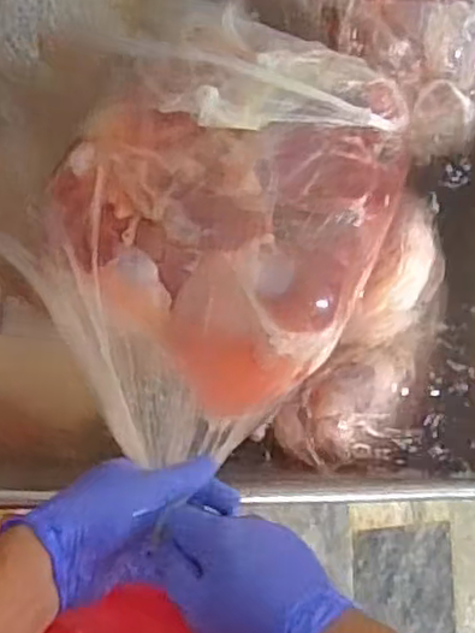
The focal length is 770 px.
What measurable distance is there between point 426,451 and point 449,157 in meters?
0.30

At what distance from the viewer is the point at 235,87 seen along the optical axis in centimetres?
67.5

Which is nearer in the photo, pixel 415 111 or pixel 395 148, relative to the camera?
pixel 395 148

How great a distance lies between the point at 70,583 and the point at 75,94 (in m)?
0.44

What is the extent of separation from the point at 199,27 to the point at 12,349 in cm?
35.5

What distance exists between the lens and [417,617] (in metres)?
1.46

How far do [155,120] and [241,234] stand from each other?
131 millimetres

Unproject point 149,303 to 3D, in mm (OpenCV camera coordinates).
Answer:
(-73, -11, 635)

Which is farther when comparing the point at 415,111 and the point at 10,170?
the point at 415,111

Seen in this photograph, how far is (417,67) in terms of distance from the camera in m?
0.78

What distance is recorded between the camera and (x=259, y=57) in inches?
27.07

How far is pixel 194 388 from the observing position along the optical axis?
2.014 feet

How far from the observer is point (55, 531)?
46.6cm

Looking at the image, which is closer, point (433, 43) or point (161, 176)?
point (161, 176)

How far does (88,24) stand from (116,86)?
6.1 cm

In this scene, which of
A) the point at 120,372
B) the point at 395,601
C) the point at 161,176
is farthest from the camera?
the point at 395,601

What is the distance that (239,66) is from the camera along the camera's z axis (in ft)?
2.25

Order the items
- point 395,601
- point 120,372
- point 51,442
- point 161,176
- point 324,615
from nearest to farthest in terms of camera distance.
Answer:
point 324,615 < point 120,372 < point 161,176 < point 51,442 < point 395,601

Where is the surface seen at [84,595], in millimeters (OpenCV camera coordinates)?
(-96, 173, 486)

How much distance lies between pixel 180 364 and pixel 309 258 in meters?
0.14

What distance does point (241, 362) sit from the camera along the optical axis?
62.2cm

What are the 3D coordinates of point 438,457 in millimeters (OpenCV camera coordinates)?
(199, 139, 779)

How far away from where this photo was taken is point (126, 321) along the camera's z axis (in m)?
0.62
